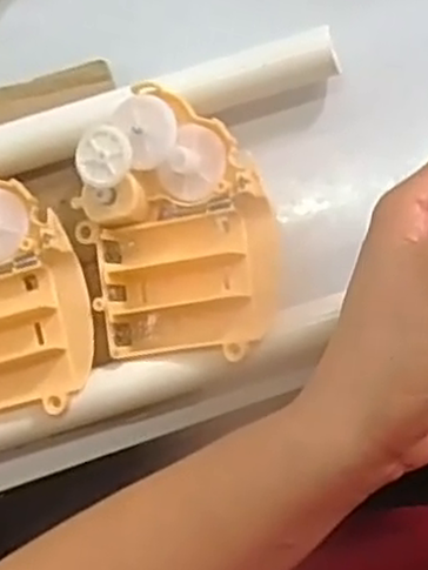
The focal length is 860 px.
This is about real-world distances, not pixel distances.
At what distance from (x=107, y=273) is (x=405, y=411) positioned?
5.35 inches

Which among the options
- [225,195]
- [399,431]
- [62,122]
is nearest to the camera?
[399,431]

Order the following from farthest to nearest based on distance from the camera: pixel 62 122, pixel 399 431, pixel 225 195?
pixel 62 122
pixel 225 195
pixel 399 431

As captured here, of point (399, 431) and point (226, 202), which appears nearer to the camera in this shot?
point (399, 431)

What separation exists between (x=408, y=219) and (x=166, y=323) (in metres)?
0.113

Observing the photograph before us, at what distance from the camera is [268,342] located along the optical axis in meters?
0.324

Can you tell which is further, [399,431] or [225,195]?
[225,195]

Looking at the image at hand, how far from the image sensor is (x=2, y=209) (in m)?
0.338

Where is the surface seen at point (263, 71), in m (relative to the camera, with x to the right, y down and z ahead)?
(0.020, -0.083, 0.337)

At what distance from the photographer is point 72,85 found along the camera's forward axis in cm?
36.9

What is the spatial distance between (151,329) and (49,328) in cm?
3.8

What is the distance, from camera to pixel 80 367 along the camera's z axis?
338mm

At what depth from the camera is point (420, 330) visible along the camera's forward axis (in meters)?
0.236

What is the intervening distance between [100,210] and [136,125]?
1.38 inches

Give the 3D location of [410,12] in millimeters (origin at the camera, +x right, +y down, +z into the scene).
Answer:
(86, -120, 374)

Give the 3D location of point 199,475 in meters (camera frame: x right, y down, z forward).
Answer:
(-0.005, 0.061, 0.278)

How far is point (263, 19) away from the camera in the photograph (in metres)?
0.388

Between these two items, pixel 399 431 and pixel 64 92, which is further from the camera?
pixel 64 92

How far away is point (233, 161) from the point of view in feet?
1.056

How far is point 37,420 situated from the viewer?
1.108ft

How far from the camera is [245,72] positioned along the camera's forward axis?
1.104 ft

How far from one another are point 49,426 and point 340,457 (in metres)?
0.132
